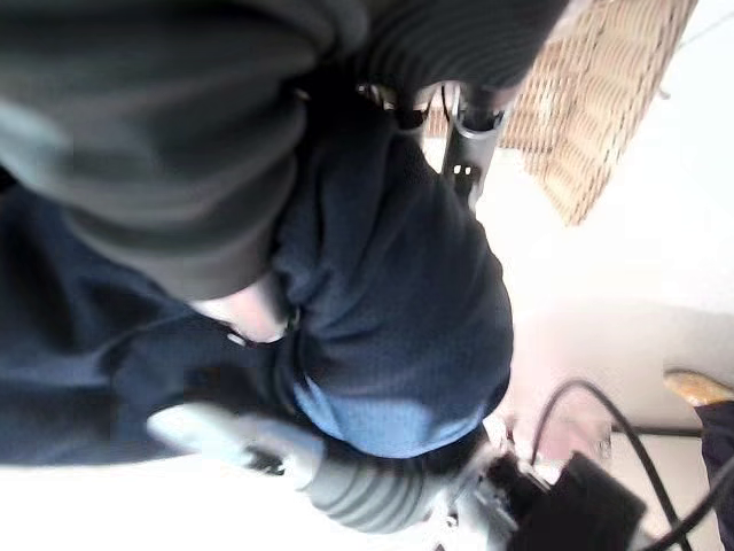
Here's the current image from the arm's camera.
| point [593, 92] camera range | 36.9 centimeters |
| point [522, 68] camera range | 7.7 centimeters |
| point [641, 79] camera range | 30.9 centimeters |
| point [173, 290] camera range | 8.1 centimeters |
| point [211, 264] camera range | 7.3 centimeters |
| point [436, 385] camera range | 11.1 centimeters |
